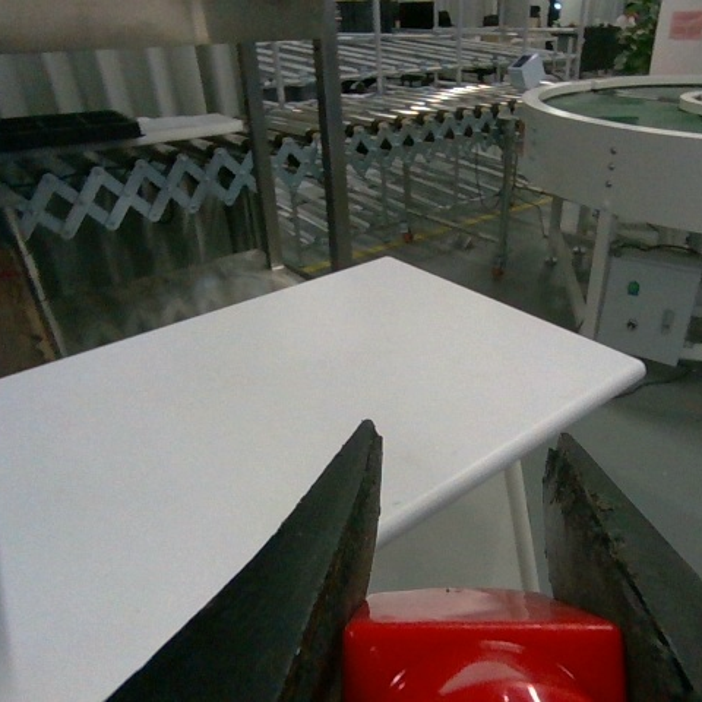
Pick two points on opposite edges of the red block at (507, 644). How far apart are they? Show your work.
Real span ≈ 3.2 cm
Edges: (344, 644), (622, 644)
Span in the image = 622 - 344 = 278 px
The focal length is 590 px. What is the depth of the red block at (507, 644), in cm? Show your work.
Distance from the camera = focal length · real span / span in the image = 590 · 3.2 / 278 = 6.8 cm
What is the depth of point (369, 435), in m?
0.098
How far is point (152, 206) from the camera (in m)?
1.613
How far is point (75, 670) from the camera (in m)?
0.368
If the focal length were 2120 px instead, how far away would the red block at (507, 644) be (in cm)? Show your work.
Distance from the camera = focal length · real span / span in the image = 2120 · 3.2 / 278 = 24.4 cm
